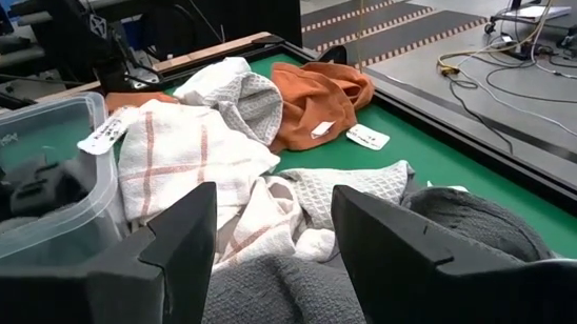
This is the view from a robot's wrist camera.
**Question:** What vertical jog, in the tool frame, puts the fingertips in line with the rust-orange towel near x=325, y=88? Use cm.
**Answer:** down 4.9 centimeters

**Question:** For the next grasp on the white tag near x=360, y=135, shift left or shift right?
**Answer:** right

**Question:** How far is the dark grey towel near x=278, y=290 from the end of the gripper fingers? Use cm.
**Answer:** 7.8 centimeters

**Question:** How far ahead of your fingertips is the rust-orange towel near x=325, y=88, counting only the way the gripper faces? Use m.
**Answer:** 0.384 meters

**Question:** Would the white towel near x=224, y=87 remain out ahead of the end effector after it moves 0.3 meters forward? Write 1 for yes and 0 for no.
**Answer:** 1

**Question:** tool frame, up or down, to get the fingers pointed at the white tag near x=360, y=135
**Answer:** down

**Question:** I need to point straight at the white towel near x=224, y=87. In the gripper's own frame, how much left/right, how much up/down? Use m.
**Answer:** left 0.038 meters, down 0.042 meters

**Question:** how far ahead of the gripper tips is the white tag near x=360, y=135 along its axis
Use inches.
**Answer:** 13.5 inches

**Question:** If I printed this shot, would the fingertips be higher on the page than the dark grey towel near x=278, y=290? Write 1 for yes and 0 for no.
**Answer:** 1

